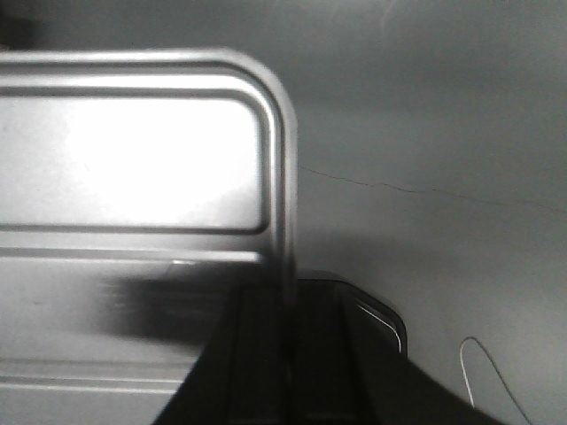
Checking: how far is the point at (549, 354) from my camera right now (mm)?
968 mm
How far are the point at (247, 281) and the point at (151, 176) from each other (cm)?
3.7 cm
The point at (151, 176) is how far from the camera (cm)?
11.4 cm
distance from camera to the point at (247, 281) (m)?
0.119 m
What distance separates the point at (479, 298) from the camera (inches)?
37.6 in
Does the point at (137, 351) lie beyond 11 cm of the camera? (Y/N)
Y
